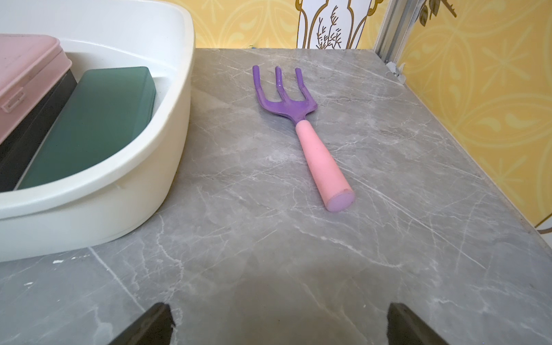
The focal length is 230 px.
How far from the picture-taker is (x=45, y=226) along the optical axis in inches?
4.83

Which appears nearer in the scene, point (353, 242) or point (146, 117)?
point (353, 242)

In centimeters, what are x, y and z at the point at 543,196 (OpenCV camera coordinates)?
(29.4, 2.5, 25.6)

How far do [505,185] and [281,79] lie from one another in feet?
1.040

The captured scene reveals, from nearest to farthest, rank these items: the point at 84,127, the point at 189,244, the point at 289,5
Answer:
1. the point at 189,244
2. the point at 84,127
3. the point at 289,5

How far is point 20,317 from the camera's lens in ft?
0.448

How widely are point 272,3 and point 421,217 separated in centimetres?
38.8

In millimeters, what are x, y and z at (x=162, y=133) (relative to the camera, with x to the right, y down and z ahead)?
(-67, -21, 137)

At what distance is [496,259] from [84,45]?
0.480 m

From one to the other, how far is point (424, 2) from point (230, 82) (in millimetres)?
359

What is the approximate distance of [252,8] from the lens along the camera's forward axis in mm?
406

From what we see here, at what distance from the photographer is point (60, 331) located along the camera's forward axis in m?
0.134

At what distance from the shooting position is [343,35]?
462 mm

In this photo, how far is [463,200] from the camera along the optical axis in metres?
0.226

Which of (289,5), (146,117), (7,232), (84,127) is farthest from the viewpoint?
(289,5)

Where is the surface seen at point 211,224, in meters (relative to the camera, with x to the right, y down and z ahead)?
(-0.053, 0.040, 0.187)

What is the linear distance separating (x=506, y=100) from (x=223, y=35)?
0.426 metres

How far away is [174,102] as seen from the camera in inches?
5.96

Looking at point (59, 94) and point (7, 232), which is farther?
point (59, 94)

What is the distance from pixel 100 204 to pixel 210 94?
0.702ft

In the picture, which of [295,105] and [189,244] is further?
[295,105]

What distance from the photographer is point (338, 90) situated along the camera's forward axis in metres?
0.342

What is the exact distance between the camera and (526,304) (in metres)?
0.168
